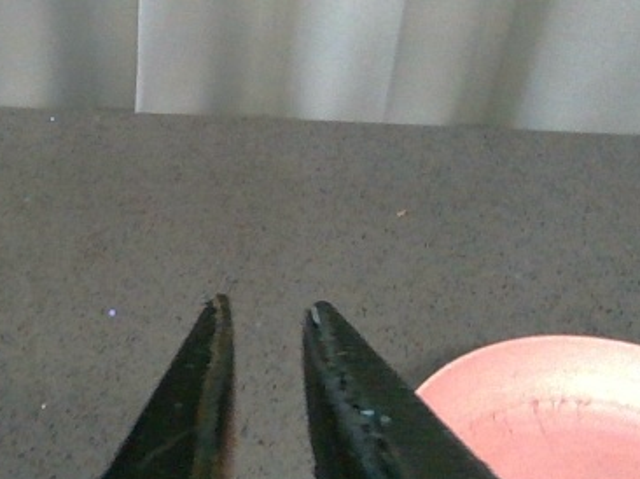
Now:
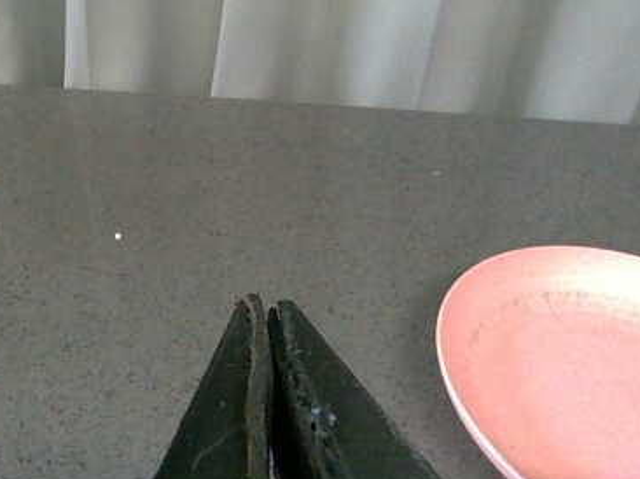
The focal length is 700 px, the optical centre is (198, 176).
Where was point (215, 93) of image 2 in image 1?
[141, 107]
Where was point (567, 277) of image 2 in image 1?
[563, 377]
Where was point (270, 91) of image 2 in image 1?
[206, 103]
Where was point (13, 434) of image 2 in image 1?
out of view
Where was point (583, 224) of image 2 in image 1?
[586, 283]
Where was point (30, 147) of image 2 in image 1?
out of view
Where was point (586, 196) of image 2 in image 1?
[591, 241]
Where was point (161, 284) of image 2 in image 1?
[26, 392]
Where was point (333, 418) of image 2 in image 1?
on the gripper
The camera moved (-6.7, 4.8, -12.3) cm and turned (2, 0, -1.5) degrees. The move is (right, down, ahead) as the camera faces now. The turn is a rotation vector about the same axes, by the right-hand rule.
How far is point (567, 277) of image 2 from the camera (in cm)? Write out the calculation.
Same point in image 1: (563, 377)
Lens distortion: small
Corrected for the turn = (563, 377) rotated by (-2, 0, 1.5) degrees = (561, 413)
Shift in y = 413 − 277 = 136 px
Pixels from centre = 413 − 176 = 237 px
Depth = (focal length × move down − pixels from centre × move ahead) / shift = (700 × 4.8 − 237 × (-12.3)) / 136 = (3360 − (-2915.1)) / 136 = 6275.1 / 136 = 46.1 cm
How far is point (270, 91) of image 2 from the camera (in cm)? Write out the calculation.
Same point in image 1: (206, 103)
Lens distortion: small
Corrected for the turn = (206, 103) rotated by (-2, 0, 1.5) degrees = (208, 128)
Shift in x = 208 − 270 = -62 px
Pixels from centre = 208 − 198 = 10 px
Depth = (focal length × move right − pixels from centre × move ahead) / shift = (700 × (-6.7) − 10 × (-12.3)) / (-62) = (-4690 − (-123)) / (-62) = -4567 / (-62) = 73.7 cm
